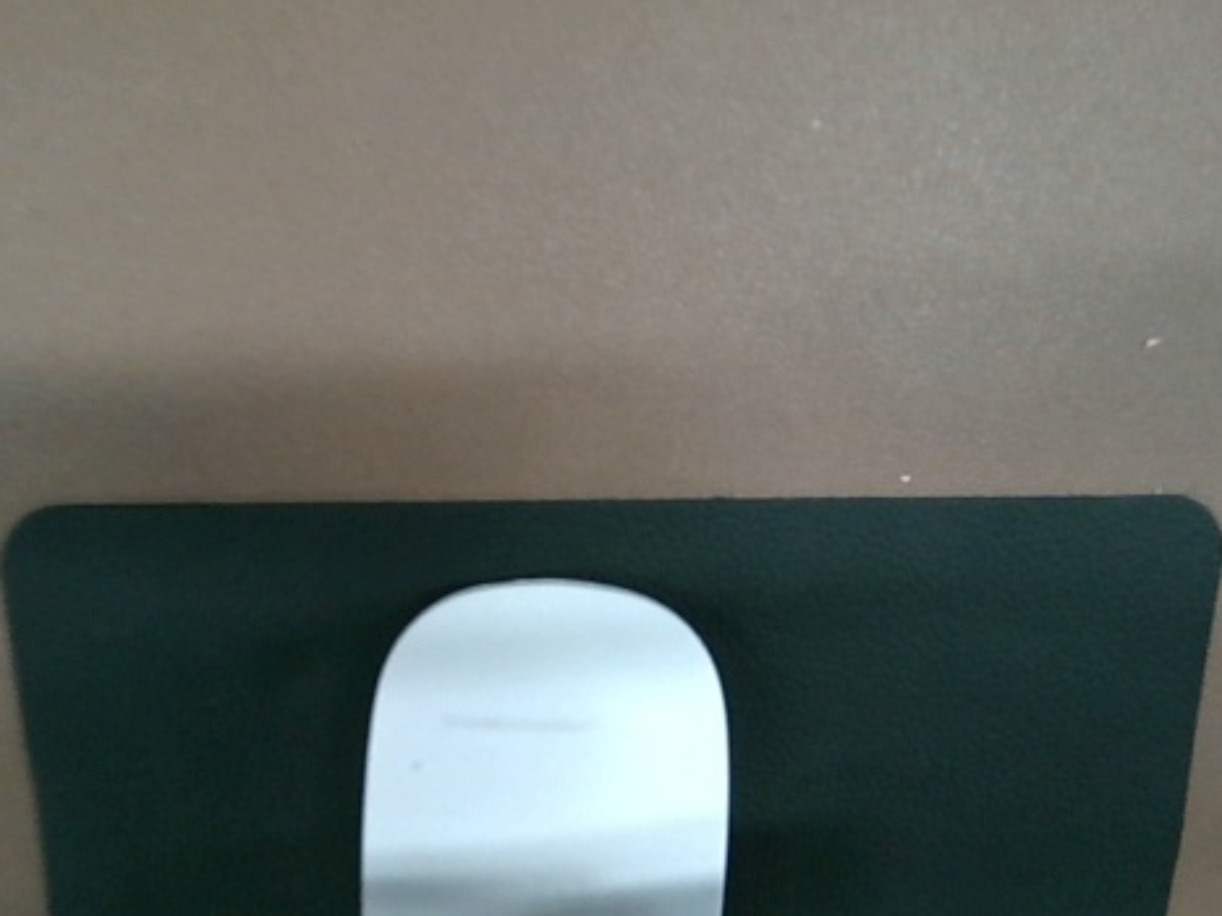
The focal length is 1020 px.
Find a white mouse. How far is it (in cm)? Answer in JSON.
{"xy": [548, 904], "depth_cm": 16.7}
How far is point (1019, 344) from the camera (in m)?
0.168
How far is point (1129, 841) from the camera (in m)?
0.191
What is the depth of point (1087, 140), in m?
0.161
